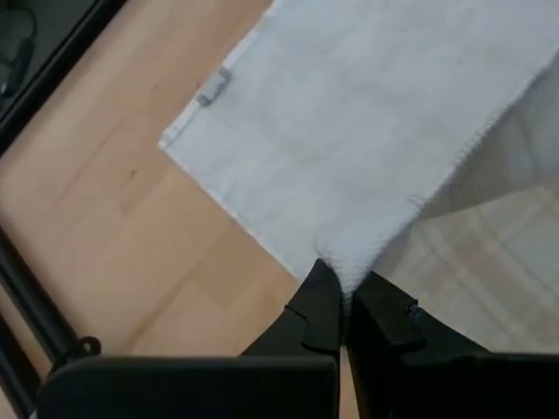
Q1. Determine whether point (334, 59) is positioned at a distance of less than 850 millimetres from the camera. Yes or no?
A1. yes

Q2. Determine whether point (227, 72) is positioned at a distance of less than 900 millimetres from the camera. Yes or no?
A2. yes

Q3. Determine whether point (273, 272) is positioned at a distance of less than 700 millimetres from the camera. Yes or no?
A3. yes

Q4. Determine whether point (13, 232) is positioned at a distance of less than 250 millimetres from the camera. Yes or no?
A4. no

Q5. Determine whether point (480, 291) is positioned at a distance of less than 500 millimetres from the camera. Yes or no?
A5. yes

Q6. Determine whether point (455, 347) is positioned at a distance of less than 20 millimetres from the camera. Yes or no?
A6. no

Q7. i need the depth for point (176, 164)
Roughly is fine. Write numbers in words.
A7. three hundred seventy-nine millimetres

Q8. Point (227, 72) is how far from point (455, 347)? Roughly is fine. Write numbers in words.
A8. three hundred seventy millimetres

